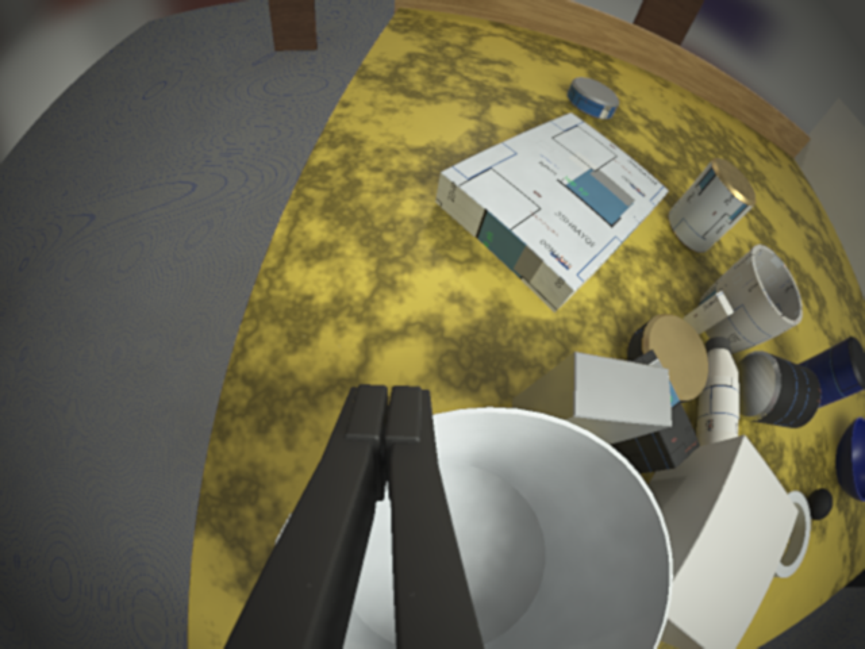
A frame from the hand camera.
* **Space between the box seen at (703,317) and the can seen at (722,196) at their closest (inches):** 4 in
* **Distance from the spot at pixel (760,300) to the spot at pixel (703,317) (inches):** 3 in
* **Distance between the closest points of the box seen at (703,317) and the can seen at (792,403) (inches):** 2 in
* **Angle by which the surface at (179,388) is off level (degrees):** 0 deg
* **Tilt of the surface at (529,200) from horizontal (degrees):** 0 deg
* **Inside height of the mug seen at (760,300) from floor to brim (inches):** 4 in
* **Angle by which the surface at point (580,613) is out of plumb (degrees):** 7 deg
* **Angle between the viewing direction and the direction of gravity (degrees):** 25 deg
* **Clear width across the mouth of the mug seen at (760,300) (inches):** 3 in
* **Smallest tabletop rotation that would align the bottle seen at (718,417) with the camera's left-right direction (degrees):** 71 deg
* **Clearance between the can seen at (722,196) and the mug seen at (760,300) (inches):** 2 in
